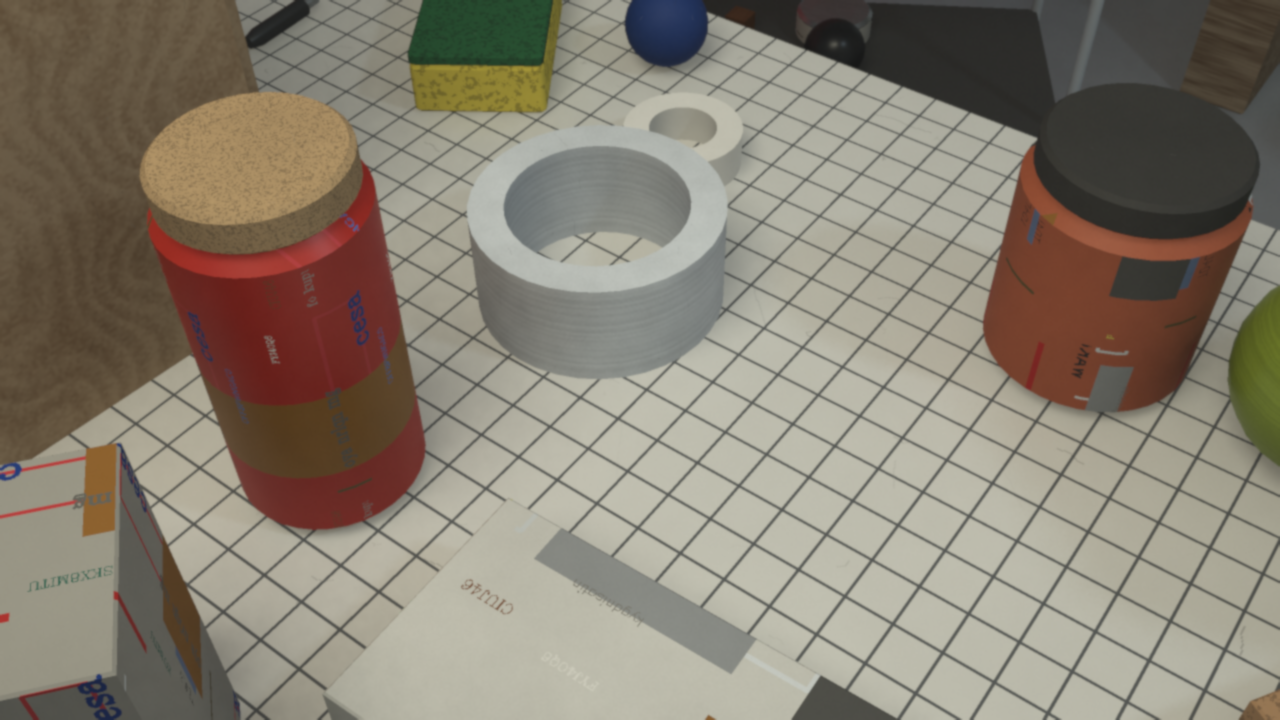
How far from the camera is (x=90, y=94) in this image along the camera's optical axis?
17.71 inches

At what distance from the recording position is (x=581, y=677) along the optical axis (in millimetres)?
393

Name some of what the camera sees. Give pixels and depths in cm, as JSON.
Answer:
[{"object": "plug", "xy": [279, 22], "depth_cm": 70.2}]

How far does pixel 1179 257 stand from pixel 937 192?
171 millimetres

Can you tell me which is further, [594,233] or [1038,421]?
[594,233]

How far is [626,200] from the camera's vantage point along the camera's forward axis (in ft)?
1.899

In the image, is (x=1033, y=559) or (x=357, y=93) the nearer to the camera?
(x=1033, y=559)

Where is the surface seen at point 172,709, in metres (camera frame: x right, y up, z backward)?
(-0.119, -0.089, -0.336)

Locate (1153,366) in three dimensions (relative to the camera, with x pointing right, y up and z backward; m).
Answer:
(0.192, -0.002, -0.492)

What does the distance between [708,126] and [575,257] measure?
0.101m

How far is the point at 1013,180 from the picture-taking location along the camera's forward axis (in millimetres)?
617

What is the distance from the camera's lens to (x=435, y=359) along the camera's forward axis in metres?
0.540

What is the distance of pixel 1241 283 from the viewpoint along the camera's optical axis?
566mm

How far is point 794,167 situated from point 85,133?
1.032 feet

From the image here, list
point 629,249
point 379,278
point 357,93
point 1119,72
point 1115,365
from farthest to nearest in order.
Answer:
point 1119,72 → point 357,93 → point 629,249 → point 1115,365 → point 379,278

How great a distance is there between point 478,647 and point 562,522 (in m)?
0.088

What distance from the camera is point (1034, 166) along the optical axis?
0.477 m

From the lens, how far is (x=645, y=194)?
0.572m
